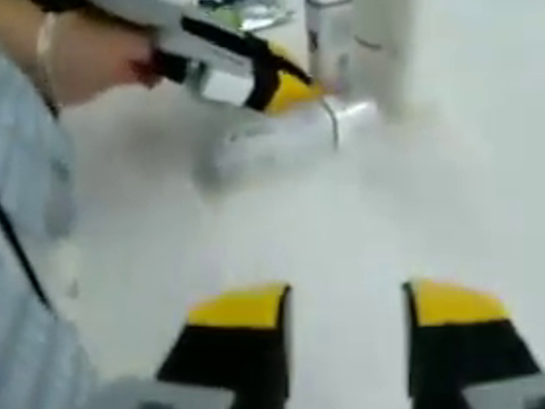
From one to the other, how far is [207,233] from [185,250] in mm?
17

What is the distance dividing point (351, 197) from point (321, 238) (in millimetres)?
34

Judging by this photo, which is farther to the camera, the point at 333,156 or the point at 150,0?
the point at 333,156

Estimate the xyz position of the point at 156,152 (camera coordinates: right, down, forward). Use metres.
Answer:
(-0.086, -0.035, 0.296)

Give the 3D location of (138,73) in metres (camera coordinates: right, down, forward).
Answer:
(-0.088, -0.079, 0.246)

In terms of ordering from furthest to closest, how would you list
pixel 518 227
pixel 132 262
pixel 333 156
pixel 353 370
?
pixel 333 156, pixel 132 262, pixel 518 227, pixel 353 370

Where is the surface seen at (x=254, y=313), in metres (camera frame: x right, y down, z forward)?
(-0.005, 0.027, 0.101)

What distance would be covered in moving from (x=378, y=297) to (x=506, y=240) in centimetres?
8.0

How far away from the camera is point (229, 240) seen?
238mm

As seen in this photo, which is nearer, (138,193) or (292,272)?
(292,272)

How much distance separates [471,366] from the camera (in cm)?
7.0

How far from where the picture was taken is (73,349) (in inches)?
7.90

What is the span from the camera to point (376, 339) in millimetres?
188

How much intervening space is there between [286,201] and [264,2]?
0.31 meters

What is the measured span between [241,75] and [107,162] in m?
0.13

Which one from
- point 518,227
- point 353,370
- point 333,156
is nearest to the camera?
point 353,370

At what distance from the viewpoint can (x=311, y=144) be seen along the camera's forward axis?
0.891 ft

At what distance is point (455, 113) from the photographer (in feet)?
0.92

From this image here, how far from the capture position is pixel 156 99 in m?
0.34

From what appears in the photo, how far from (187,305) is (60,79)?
0.515ft

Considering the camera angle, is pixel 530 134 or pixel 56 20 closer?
pixel 56 20

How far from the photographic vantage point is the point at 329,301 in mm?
205

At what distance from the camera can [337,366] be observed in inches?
7.20
